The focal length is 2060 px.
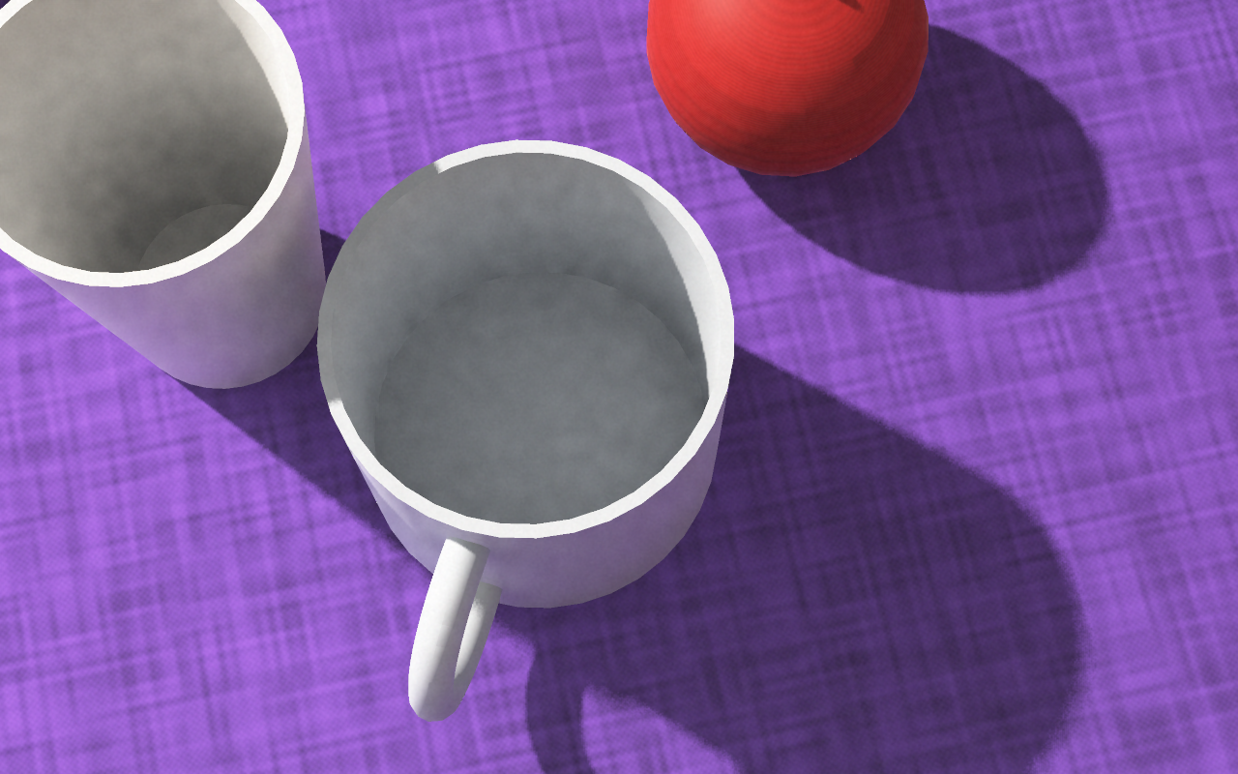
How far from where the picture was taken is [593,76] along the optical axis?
0.554 metres

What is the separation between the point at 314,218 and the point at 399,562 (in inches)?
3.67

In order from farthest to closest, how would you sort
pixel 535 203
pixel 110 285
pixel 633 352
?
pixel 633 352 → pixel 535 203 → pixel 110 285

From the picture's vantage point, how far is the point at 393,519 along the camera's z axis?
1.570 feet

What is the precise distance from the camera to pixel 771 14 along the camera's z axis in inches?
19.23

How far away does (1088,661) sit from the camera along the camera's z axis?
1.673 feet

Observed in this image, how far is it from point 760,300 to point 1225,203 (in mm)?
126

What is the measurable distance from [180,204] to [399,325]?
69 mm

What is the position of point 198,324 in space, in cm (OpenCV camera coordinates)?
(-9.4, -1.4, 45.9)

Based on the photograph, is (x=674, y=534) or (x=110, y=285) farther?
(x=674, y=534)

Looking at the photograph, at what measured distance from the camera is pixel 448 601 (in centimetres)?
43.9

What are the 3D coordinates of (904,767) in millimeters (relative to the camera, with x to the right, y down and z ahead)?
(70, 93, 503)

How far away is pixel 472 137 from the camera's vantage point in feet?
1.802

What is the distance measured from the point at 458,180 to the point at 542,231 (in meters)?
0.045

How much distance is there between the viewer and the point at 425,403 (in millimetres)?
525

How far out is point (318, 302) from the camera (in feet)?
1.711
